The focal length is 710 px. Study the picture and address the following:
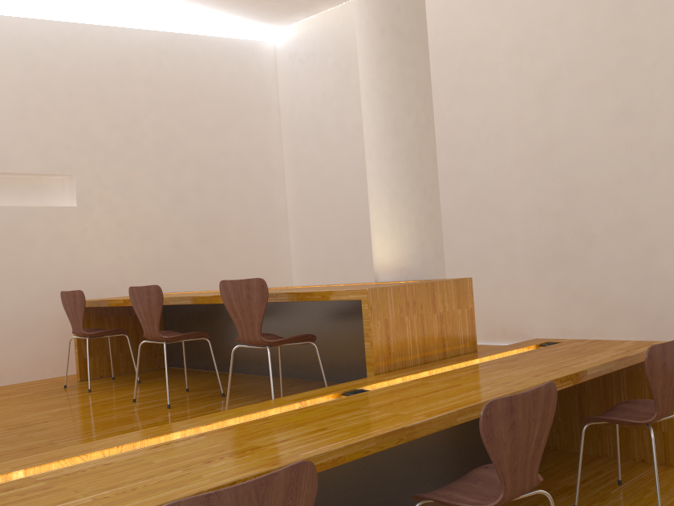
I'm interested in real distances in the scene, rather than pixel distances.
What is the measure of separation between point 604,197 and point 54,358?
4417mm

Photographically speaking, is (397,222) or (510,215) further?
(510,215)

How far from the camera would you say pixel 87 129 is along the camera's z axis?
241 inches

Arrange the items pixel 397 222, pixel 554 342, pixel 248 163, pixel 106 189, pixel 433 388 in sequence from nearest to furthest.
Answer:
1. pixel 433 388
2. pixel 554 342
3. pixel 397 222
4. pixel 106 189
5. pixel 248 163

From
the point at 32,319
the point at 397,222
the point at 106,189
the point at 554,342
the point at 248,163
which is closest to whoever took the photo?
the point at 554,342

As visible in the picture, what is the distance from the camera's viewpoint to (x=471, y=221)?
228 inches

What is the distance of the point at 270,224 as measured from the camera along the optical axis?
736 cm

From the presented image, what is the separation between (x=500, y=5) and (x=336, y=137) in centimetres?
207

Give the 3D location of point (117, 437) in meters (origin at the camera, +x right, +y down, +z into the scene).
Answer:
(-0.69, 0.58, 2.25)

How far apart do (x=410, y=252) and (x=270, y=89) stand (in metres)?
3.99

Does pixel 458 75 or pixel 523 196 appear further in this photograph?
pixel 458 75

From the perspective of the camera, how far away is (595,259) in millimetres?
4996

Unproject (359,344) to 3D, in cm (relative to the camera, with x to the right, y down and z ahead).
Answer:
(13, 55, 421)

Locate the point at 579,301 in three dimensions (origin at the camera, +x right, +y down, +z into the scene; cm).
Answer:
(176, 35, 510)

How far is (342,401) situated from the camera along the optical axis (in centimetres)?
255

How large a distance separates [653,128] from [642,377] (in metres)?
1.96

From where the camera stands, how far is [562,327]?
17.1 feet

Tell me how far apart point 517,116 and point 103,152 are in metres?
3.48

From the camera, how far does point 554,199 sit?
5.22 meters

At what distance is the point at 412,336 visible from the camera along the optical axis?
3290 millimetres

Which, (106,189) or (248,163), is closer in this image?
(106,189)

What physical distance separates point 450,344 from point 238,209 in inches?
159

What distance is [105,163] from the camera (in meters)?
6.21
